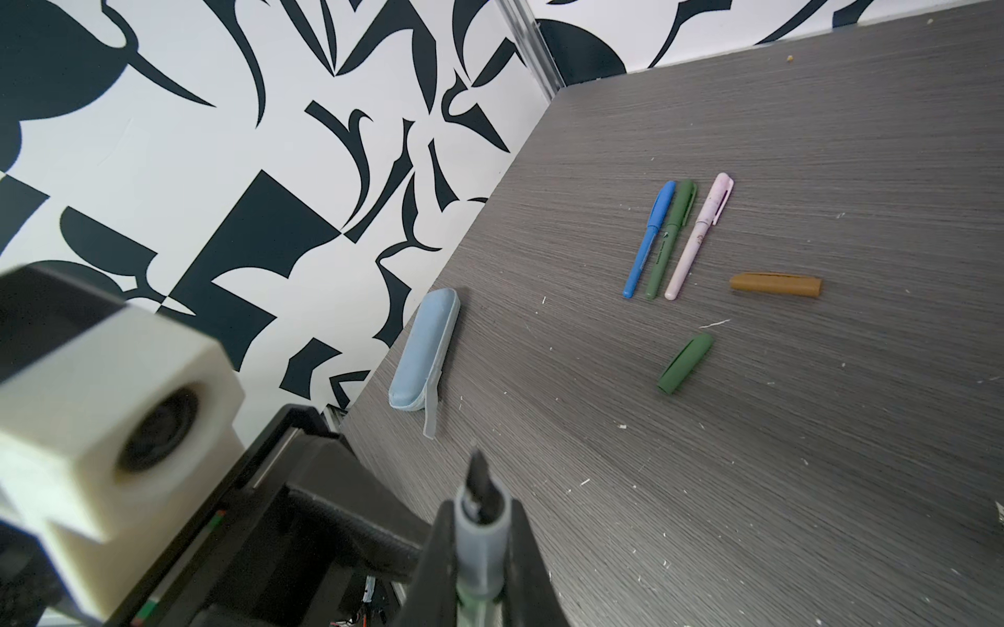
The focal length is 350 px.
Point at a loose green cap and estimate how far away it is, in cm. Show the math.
Pixel: (686, 361)
Endpoints: (662, 390), (708, 334)
Apparent size = √((708 - 662)² + (390 - 334)²) = 72 px
Actual size ≈ 6.0 cm
Depth = focal length × actual size / apparent size = 350 × 6.0 / 72 = 29.2 cm
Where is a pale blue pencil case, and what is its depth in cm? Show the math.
Pixel: (424, 348)
Endpoints: (411, 411), (436, 289)
Apparent size = √((436 - 411)² + (411 - 289)²) = 125 px
Actual size ≈ 17.2 cm
Depth = focal length × actual size / apparent size = 350 × 17.2 / 125 = 48.2 cm
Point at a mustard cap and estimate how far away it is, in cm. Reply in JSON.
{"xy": [775, 283], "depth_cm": 28.5}
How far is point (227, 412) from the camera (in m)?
0.09
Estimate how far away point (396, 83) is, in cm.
56.1
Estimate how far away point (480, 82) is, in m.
0.64
